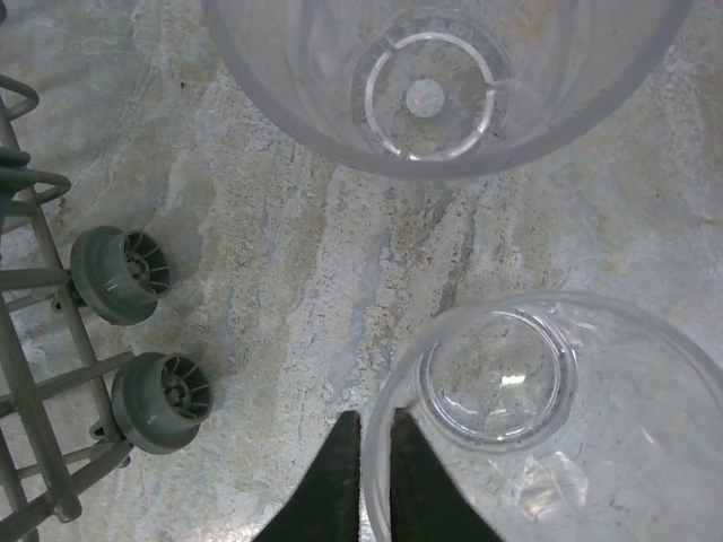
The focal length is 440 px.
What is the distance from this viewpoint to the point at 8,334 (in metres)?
0.10

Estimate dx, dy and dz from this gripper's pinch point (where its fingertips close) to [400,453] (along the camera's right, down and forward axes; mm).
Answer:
(4, -5, -23)

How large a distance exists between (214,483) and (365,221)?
0.12 meters

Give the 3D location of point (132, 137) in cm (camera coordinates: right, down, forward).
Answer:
(-9.2, -5.3, 17.3)

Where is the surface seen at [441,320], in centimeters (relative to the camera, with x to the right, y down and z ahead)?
(2.8, 1.8, 16.2)

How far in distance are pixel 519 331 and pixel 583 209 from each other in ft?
0.16

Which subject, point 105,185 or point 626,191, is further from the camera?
point 105,185

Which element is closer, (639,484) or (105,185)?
(639,484)

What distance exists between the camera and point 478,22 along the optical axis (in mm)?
155

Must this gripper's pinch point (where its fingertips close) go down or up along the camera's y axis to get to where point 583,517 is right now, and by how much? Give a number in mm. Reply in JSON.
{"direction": "down", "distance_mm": 55}

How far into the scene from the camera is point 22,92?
6.83 inches

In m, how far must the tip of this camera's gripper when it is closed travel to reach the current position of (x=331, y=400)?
0.08

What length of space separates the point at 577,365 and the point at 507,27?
0.12 meters

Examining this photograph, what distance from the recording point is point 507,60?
15.4 cm

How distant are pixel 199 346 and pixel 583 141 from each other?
0.530 feet

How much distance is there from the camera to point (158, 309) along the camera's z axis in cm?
17.5

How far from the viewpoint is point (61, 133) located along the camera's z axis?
0.18 m

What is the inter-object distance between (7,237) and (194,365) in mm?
101

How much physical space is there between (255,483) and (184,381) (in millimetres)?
51

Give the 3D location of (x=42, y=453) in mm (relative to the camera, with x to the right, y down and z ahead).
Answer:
(-72, 40, 97)

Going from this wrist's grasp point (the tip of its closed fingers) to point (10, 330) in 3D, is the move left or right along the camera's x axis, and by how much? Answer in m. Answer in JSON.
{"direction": "left", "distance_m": 0.082}

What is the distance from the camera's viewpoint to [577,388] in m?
0.16

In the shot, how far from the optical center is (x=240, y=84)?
0.252 feet

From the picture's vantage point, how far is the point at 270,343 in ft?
0.56
